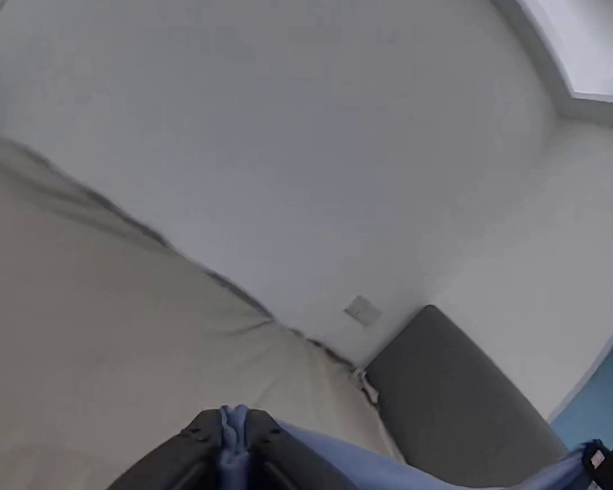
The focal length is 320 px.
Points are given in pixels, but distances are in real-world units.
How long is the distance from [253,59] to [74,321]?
1.01m

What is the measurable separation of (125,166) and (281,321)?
0.92 metres

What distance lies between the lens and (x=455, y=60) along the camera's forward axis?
46.56 inches

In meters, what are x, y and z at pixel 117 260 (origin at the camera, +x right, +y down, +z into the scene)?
(-0.540, 0.036, 0.802)

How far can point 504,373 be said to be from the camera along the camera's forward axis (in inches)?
39.49

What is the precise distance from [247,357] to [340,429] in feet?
1.32

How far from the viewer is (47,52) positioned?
78.6 centimetres

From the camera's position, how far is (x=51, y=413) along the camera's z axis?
0.32m

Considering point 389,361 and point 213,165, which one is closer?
point 213,165

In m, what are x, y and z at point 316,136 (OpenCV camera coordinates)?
(0.049, -0.406, 1.159)

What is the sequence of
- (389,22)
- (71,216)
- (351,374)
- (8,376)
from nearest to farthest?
(8,376) < (71,216) < (389,22) < (351,374)

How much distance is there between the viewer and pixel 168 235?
3.739ft

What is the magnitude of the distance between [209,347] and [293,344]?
52.0 centimetres

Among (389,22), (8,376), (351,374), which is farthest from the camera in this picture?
(351,374)

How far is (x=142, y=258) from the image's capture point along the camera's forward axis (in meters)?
0.93

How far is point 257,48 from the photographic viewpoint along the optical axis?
1.01 metres

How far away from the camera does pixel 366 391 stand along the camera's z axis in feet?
4.50

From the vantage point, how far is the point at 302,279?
133.3 centimetres

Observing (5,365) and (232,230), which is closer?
(5,365)

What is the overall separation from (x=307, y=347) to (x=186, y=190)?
2.725 ft

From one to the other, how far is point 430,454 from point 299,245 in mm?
970

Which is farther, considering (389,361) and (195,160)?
(389,361)

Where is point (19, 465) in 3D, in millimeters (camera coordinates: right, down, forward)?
(-346, 278, 213)
